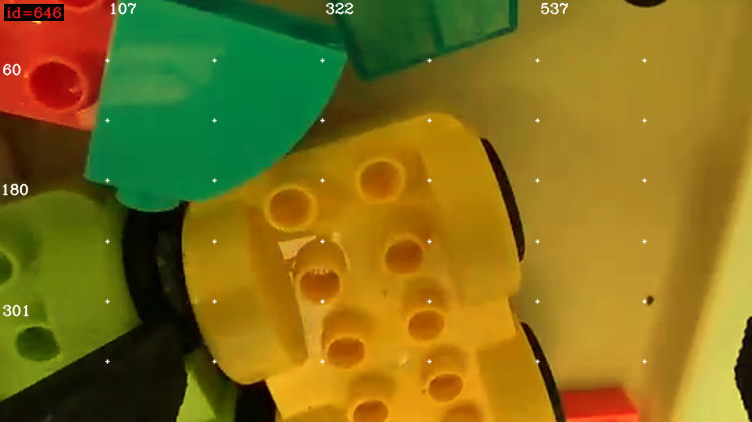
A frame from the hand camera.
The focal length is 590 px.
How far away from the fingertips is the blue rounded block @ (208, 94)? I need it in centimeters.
5.7
